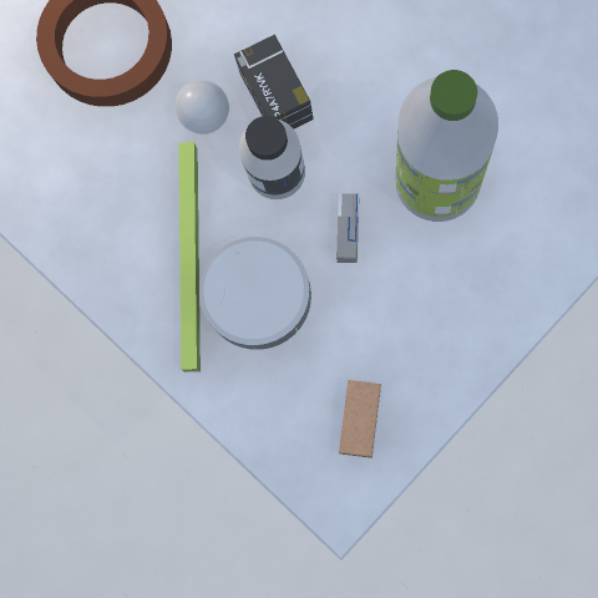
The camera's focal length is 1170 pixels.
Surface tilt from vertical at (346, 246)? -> 90°.
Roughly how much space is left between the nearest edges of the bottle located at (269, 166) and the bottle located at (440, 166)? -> 7.3 centimeters.
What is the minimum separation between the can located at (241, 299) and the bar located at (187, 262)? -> 0.4 centimeters.
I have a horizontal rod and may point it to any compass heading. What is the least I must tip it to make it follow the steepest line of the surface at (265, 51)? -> 0°.
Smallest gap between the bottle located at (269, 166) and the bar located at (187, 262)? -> 4.1 centimeters.
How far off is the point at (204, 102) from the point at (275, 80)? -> 5.8 centimeters.
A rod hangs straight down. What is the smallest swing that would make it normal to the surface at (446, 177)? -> 89°.
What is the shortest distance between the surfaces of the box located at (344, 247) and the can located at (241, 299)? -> 2.6 centimeters.
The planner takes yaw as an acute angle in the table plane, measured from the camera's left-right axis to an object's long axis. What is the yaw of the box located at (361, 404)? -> 82°.
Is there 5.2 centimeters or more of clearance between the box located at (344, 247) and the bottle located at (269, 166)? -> No.
